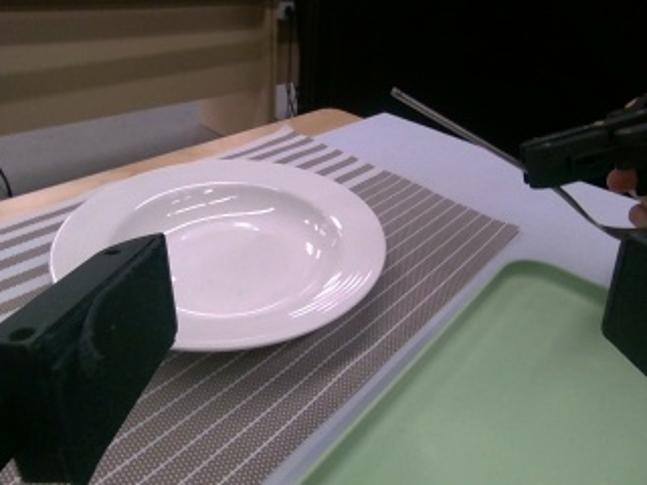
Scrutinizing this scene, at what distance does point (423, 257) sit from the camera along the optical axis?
1.127ft

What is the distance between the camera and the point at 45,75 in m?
1.298

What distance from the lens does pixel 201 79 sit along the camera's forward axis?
167.8cm

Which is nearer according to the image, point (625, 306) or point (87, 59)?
point (625, 306)

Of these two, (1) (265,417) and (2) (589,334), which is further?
(2) (589,334)

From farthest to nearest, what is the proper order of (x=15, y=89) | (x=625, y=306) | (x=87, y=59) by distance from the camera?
(x=87, y=59)
(x=15, y=89)
(x=625, y=306)

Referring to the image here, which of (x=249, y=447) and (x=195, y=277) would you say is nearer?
(x=249, y=447)

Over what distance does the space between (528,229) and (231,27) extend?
5.276 feet

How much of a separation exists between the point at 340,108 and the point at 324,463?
4.584 ft

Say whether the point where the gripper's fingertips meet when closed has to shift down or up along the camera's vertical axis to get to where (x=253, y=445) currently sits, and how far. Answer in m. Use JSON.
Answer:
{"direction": "down", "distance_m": 0.091}

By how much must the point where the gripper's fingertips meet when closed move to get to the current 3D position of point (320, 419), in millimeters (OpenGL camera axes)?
(-16, -84, -111)

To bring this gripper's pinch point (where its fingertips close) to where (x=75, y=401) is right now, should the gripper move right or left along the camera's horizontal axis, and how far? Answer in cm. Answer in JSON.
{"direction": "left", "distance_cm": 4.8}

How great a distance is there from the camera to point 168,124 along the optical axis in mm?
2394

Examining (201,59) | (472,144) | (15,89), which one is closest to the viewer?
(472,144)

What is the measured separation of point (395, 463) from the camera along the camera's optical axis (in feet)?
0.667

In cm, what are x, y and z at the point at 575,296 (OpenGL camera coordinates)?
(18.3, -3.9, -31.0)

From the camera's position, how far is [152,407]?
0.223m

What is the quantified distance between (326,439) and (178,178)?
0.766ft

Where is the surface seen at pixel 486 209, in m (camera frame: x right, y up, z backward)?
(0.157, 0.032, -0.415)

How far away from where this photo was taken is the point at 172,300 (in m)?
0.091

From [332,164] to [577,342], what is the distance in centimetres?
29.0

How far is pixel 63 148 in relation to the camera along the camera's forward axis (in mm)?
2065

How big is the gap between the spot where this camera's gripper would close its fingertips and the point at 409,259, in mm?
235

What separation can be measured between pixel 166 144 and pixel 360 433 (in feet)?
7.225

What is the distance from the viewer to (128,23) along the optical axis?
1.411m

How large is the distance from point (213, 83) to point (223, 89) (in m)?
0.052

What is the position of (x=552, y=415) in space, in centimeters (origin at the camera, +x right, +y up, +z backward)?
(12.3, -9.3, -22.9)
